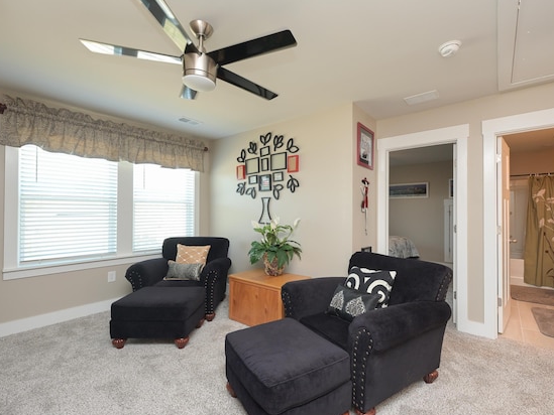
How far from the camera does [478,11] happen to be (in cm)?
151

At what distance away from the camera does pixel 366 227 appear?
9.97 ft

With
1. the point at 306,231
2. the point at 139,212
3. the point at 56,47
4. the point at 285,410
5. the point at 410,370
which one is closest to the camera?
the point at 285,410

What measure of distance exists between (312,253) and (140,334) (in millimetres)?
1811

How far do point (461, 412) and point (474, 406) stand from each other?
125mm

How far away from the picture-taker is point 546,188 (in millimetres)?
4118

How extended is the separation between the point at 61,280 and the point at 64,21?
2584mm

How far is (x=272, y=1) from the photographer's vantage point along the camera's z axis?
1.55 meters

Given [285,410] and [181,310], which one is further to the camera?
[181,310]

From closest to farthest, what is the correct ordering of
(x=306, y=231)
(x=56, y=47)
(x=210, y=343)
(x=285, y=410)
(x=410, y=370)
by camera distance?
(x=285, y=410) < (x=410, y=370) < (x=56, y=47) < (x=210, y=343) < (x=306, y=231)

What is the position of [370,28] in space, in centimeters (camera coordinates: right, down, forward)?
(60, -113, 171)

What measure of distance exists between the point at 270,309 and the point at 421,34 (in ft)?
8.24

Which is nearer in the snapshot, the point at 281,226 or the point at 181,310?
the point at 181,310

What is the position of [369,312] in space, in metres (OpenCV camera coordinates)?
(0.55, 0.62, 1.59)

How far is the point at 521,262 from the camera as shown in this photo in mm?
4447

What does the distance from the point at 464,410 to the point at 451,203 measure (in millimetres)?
4658

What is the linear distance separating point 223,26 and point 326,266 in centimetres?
234

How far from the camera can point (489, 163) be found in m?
2.52

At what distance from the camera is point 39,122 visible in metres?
2.95

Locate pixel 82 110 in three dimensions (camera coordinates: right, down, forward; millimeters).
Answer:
(-2224, -1117, 3305)

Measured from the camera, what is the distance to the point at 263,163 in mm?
3670

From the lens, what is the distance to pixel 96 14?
172cm
